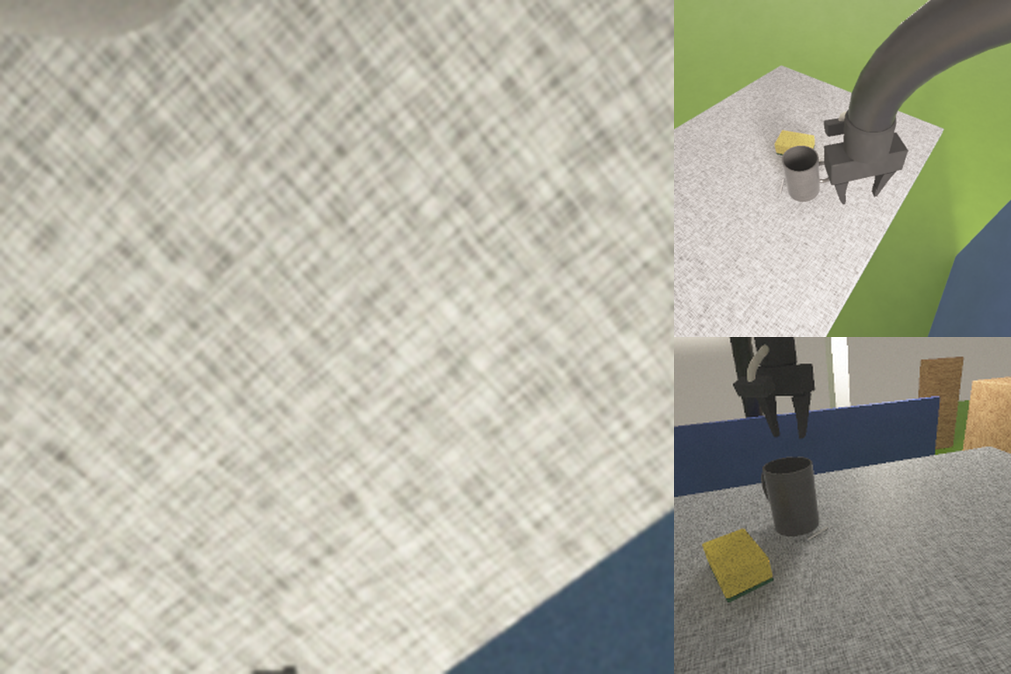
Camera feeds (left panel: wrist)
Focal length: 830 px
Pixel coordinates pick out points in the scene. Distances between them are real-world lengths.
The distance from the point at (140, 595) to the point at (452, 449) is 107 mm.
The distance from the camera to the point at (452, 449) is 232 mm.
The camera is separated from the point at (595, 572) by 751 mm.
